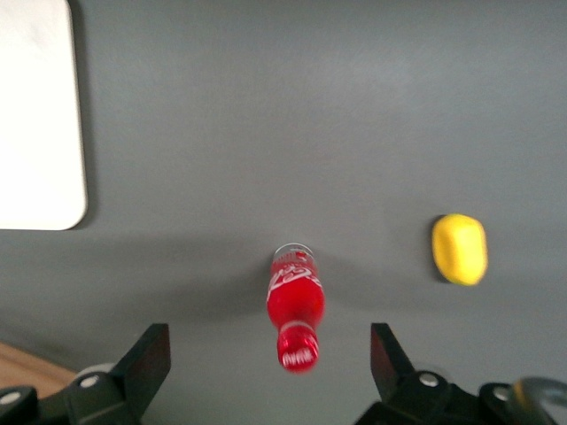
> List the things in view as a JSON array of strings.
["red bottle", "yellow rounded object", "white flat object with a rounded corner", "black gripper fingers", "grey surface", "brown wood-like edge"]
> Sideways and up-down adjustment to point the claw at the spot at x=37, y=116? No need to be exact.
Left by 26 centimetres, up by 13 centimetres
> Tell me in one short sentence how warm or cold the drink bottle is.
I can't tell the bottle's temperature from a photo.
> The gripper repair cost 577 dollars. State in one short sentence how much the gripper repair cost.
The gripper repair cost 577 dollars.
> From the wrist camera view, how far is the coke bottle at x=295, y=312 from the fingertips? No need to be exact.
Roughly 9 centimetres
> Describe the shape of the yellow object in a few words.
Rounded, slightly oblong lump
